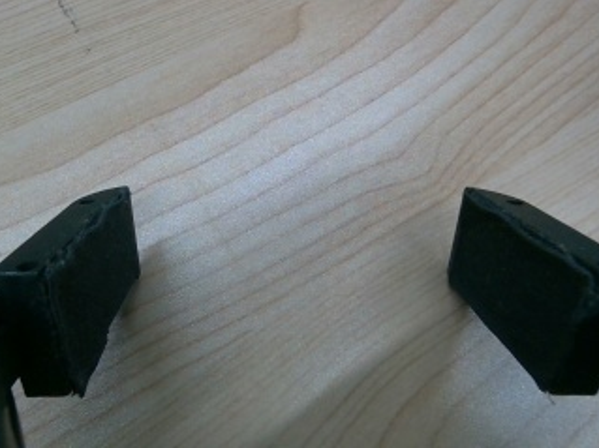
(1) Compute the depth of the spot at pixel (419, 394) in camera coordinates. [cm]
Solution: 9.7 cm, roughly.
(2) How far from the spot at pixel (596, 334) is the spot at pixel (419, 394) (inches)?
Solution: About 1.6 in.
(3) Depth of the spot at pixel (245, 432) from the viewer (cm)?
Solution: I'd say 9.0 cm.
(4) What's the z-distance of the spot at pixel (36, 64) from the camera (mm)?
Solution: Approximately 125 mm.
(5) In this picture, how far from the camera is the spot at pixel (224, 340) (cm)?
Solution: It's 9.7 cm away.
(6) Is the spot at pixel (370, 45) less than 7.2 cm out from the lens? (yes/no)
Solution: No
